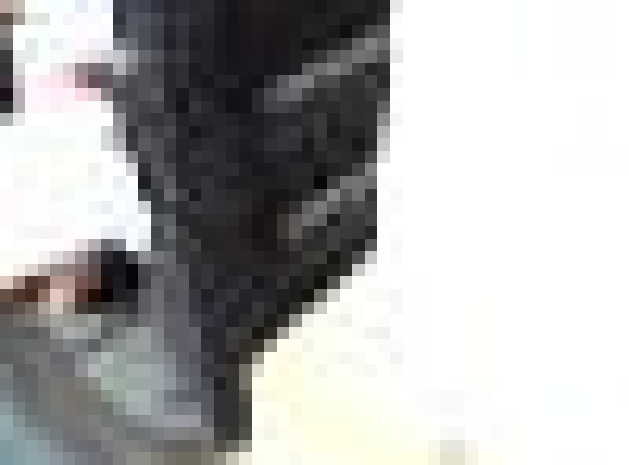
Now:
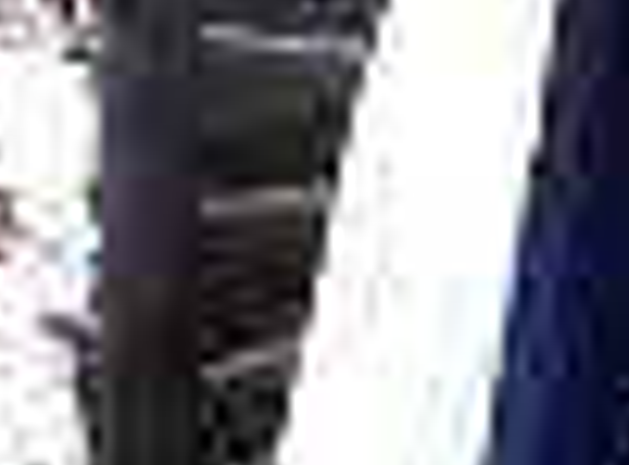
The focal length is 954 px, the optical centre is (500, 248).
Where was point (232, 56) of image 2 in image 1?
out of view
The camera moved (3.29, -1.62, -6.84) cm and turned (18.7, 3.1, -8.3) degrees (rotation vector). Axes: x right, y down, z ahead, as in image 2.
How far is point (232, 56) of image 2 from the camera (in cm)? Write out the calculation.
Match in image 1: out of view, so can't triangulate
Depth by eye ≈ 47.7 cm
